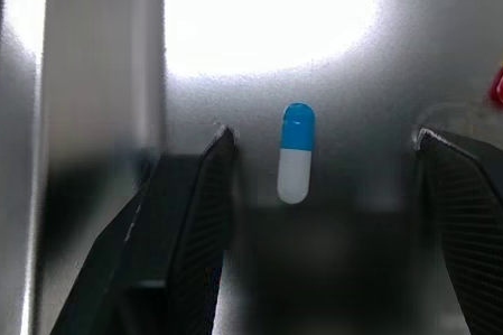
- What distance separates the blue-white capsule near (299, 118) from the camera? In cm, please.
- 10.5 cm
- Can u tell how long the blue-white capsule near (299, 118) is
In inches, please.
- 0.9 in
